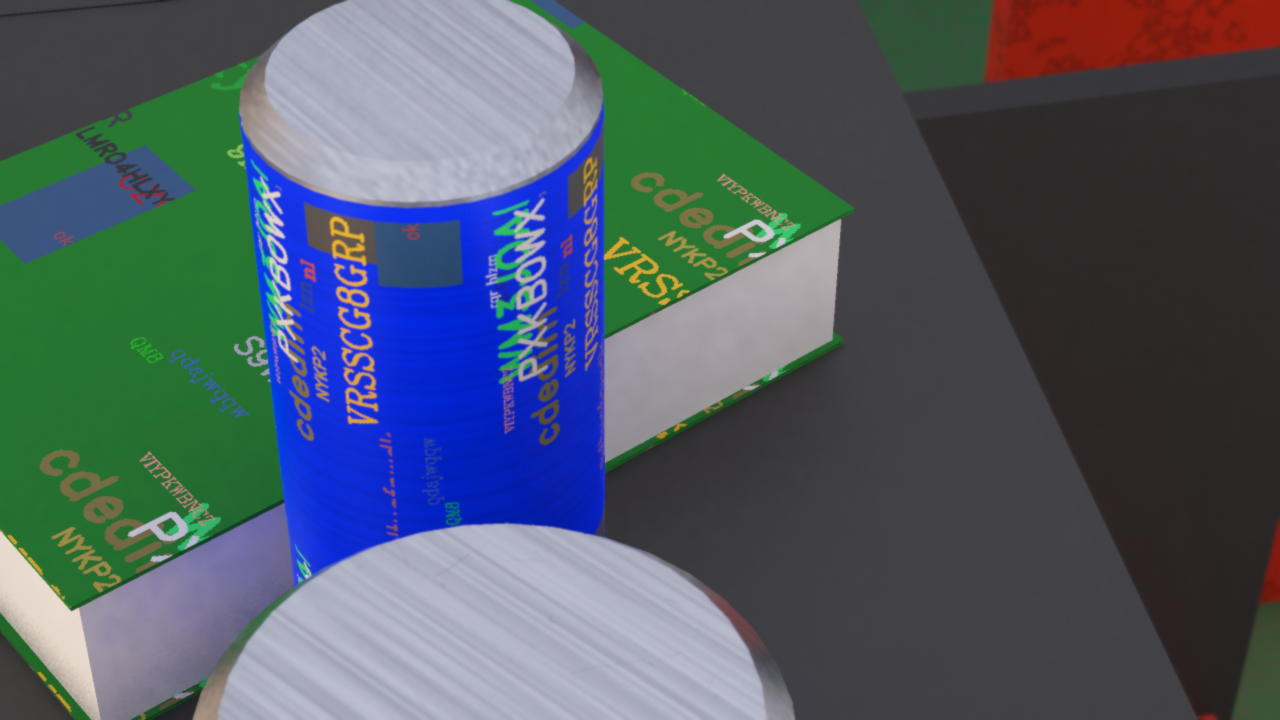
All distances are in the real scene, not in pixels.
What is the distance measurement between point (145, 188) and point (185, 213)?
0.012 m

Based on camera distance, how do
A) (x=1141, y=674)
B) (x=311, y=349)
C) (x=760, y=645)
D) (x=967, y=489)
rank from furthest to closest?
(x=967, y=489) > (x=1141, y=674) > (x=311, y=349) > (x=760, y=645)

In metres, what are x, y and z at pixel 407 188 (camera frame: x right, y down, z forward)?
(-0.032, -0.024, 0.347)

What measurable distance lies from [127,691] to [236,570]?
0.028 metres

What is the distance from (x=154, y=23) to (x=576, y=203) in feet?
0.936

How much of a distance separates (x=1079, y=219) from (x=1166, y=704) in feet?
2.209

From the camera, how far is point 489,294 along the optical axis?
360 mm

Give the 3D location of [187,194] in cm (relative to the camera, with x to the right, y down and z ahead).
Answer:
(-9.1, -3.3, 50.6)

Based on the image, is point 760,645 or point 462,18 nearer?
point 760,645

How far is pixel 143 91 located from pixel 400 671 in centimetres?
31.9

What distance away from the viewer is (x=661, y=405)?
49.9 cm

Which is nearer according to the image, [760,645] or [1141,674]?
[760,645]

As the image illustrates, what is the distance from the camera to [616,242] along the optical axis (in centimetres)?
49.4

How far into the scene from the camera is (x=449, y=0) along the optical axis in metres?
0.379

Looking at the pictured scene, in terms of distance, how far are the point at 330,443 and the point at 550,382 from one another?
35 mm

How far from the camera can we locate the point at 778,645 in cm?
46.1

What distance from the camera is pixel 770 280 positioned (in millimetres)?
501

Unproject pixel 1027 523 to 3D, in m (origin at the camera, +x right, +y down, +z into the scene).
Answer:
(0.075, 0.032, 0.486)

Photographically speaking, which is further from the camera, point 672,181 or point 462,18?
point 672,181

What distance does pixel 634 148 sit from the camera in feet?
1.702

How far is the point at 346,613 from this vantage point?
12.37 inches

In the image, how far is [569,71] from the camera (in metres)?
0.364

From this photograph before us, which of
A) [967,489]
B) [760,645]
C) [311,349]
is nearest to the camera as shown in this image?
[760,645]
